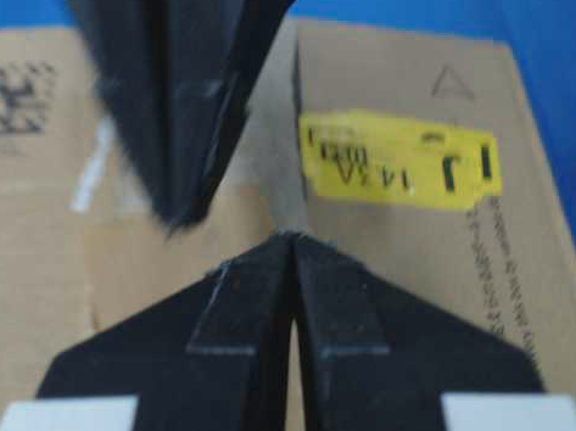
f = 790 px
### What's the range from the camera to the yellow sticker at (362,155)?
Approximately 234 millimeters.

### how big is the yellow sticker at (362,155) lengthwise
Approximately 63 millimeters.

